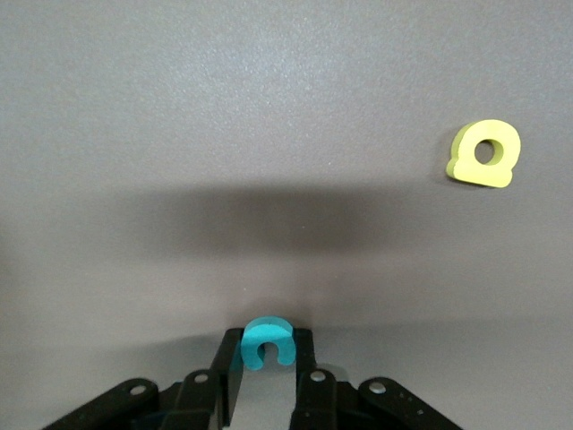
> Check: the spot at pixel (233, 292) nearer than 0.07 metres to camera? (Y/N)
N.
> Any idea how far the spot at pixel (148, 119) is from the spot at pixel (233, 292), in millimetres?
Approximately 80 millimetres.
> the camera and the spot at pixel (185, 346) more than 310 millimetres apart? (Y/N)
N.
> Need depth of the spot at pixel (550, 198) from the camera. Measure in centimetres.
Looks like 14.6 centimetres.
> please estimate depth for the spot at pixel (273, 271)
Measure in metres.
The depth is 0.150 metres.
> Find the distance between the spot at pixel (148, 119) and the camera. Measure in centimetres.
It's 13.7 centimetres away.
